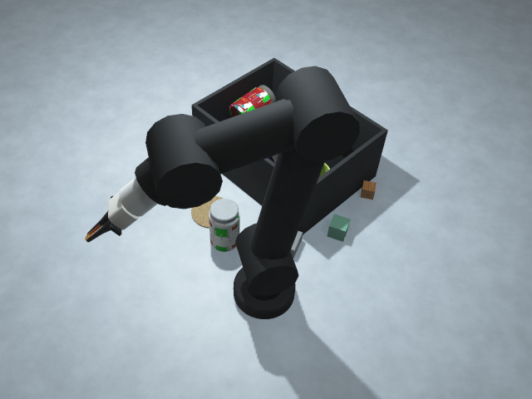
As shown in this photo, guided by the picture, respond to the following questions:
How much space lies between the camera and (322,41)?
6.558ft

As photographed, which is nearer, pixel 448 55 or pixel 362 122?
pixel 362 122

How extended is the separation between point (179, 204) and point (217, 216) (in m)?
0.370

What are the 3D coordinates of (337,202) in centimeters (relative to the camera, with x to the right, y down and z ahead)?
(18.1, 0.7, 150.2)

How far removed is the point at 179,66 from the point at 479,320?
116.4 cm

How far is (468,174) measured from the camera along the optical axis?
1617 millimetres

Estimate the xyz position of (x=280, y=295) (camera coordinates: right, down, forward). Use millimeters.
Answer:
(32, 212, 1305)

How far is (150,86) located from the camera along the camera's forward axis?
5.935 feet

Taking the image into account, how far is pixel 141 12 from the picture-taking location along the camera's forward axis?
2069 millimetres

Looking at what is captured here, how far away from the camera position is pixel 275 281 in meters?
1.210

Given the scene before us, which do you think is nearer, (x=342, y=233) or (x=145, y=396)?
(x=145, y=396)

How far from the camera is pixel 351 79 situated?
1.870 meters

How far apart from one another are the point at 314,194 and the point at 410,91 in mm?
666

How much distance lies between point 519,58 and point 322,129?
1364 mm

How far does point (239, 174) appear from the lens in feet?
4.957

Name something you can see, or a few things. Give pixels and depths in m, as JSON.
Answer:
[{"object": "jar", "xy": [224, 224], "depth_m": 1.336}]

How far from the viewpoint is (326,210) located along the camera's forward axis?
148.0cm

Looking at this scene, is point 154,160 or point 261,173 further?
point 261,173
